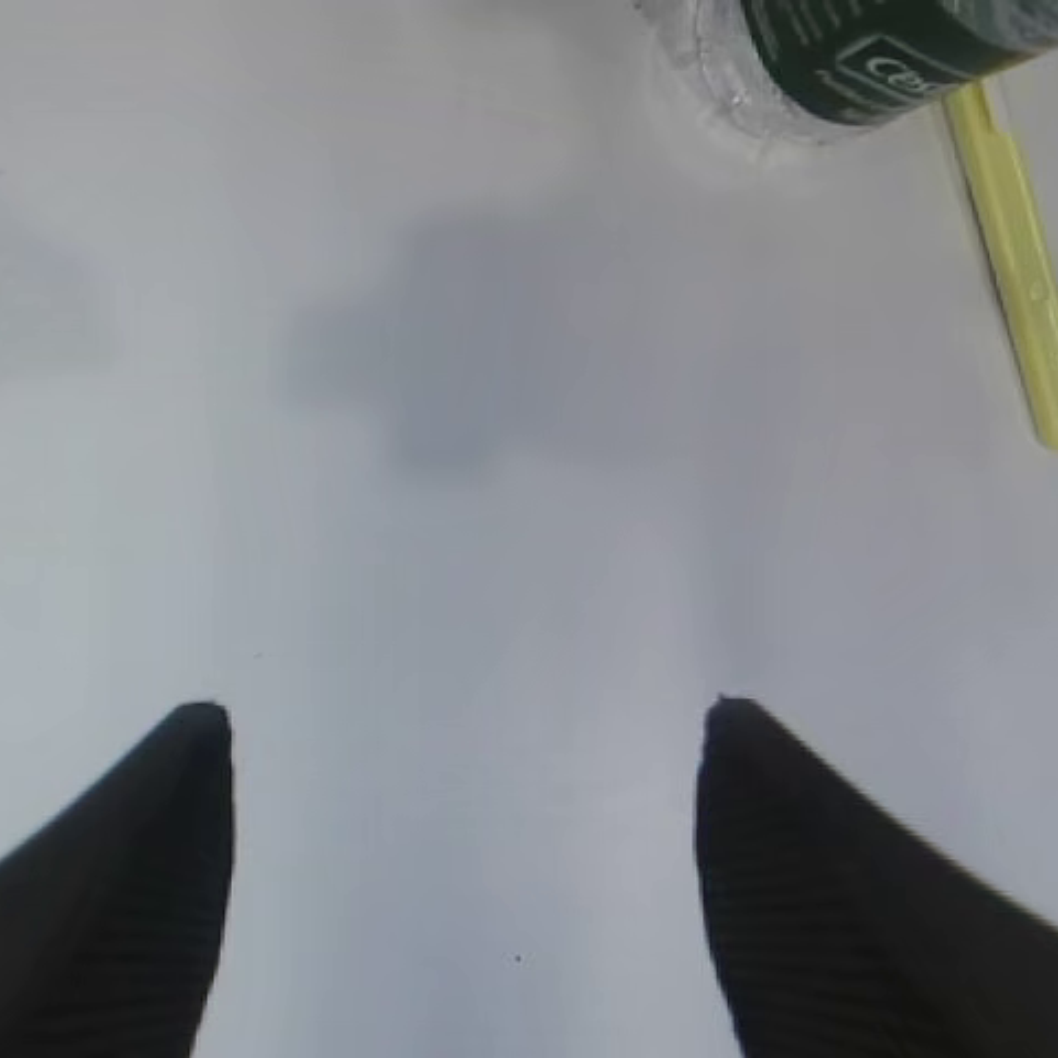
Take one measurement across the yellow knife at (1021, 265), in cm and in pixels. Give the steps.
Actual size ≈ 1.5 cm
Edges: (993, 274), (1050, 257)
Size in the image = sqrt((1050 - 993)^2 + (274 - 257)^2) = 59 px
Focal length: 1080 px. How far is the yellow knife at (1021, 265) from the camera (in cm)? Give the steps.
Depth = focal length * actual size / size in the image = 1080 * 1.5 / 59 = 27.5 cm
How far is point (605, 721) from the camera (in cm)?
27.5
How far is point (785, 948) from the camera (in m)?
0.09
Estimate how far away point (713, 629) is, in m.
0.28
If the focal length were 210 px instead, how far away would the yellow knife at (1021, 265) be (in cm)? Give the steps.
Depth = focal length * actual size / size in the image = 210 * 1.5 / 59 = 5.3 cm
